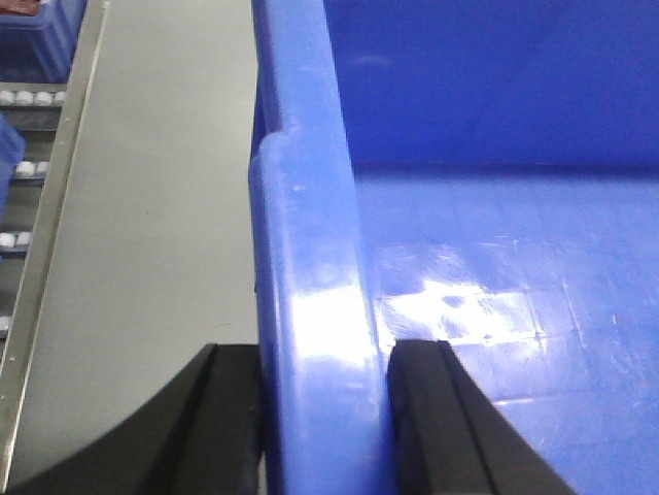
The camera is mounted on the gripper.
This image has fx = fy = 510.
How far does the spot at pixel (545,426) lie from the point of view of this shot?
10.9 inches
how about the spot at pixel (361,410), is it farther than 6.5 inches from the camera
no
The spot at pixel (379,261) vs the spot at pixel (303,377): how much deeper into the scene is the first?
9.3 inches
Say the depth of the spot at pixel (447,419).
3.1 inches
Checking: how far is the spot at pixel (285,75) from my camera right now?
4.3 inches
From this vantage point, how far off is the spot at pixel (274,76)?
4.3 inches
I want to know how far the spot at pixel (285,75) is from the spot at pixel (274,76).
0.1 inches
